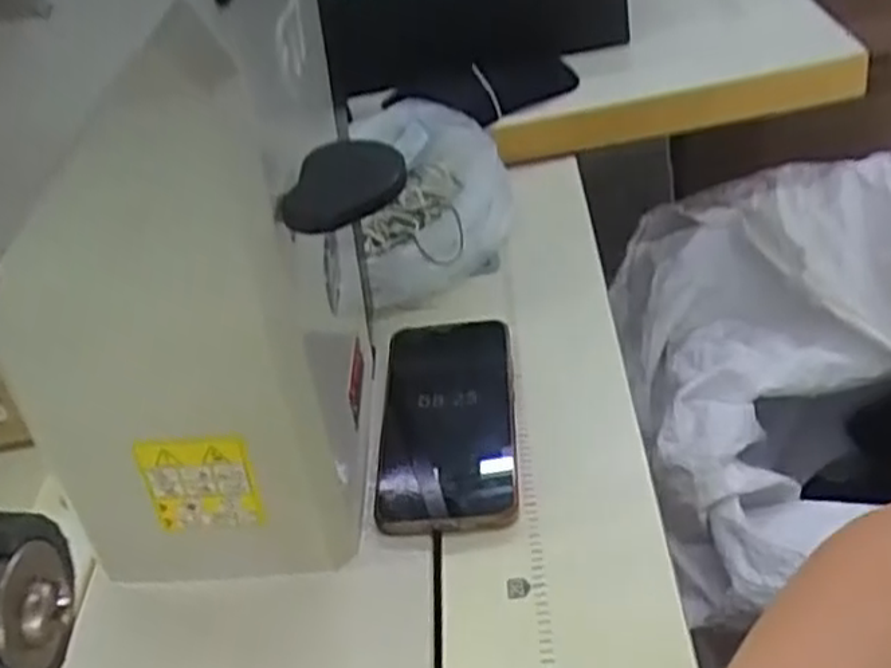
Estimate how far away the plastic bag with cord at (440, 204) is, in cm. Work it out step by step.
Endpoints: (406, 98), (406, 305)
Actual span ≈ 14.8 cm
Span in the image = 305 − 98 = 207 px
Focal length ≈ 890 px
Distance from the camera = focal length × actual span / span in the image = 890 × 14.8 / 207 = 63.6 cm
